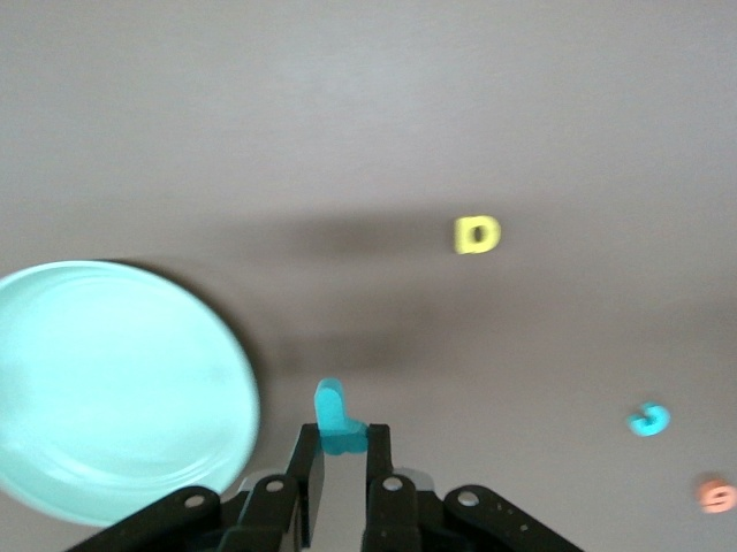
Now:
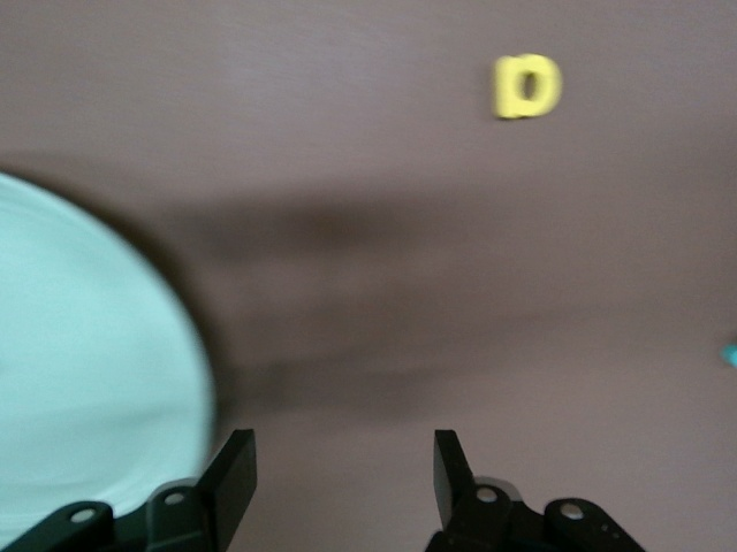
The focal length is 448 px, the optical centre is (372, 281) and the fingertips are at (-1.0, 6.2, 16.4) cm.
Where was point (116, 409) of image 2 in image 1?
[194, 410]
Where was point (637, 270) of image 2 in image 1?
[557, 354]
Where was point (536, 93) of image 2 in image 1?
[482, 239]
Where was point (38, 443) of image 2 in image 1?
[143, 429]
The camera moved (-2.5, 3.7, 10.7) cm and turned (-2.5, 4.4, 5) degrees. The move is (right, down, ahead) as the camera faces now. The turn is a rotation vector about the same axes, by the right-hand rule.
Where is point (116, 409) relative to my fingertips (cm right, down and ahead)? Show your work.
In image 1: (194, 410)
Lens distortion: small
Corrected for the turn = (194, 410) rotated by (2.5, -4.4, -5) degrees = (167, 410)
Shift in x = 167 - 116 = 51 px
Pixels from centre = 167 - 372 = -205 px
Depth = (focal length * move right - pixels from centre * move ahead) / shift = (448 * (-2.5) - (-205) * 10.7) / 51 = (-1120 - (-2193.5)) / 51 = 1073.5 / 51 = 21.0 cm
Right of the camera = (x - centre x) * depth / focal length = (116 - 372) * 21.0 / 448 = -12.0 cm
Down from the camera = (y - centre y) * depth / focal length = (409 - 281) * 21.0 / 448 = 6.0 cm
From the fingertips = (right, down, depth) - fingertips = (-12.0, 6.0, 21.0) - (-1.0, 6.2, 16.4) = (-11.0, -0.2, 4.6) cm
Would the fingertips close on that exact spot? no
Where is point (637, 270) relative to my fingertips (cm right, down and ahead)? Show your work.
In image 1: (557, 354)
Lens distortion: small
Corrected for the turn = (557, 354) rotated by (2.5, -4.4, -5) degrees = (522, 318)
Shift in x = 522 - 637 = -115 px
Pixels from centre = 522 - 372 = 150 px
Depth = (focal length * move right - pixels from centre * move ahead) / shift = (448 * (-2.5) - 150 * 10.7) / (-115) = (-1120 - 1605) / (-115) = -2725 / (-115) = 23.7 cm
Right of the camera ≈ 14.2 cm
Down from the camera ≈ -0.6 cm
From the fingertips = (right, down, depth) - fingertips = (14.2, -0.6, 23.7) - (-1.0, 6.2, 16.4) = (15.2, -6.8, 7.3) cm
Would the fingertips close on that exact spot? no
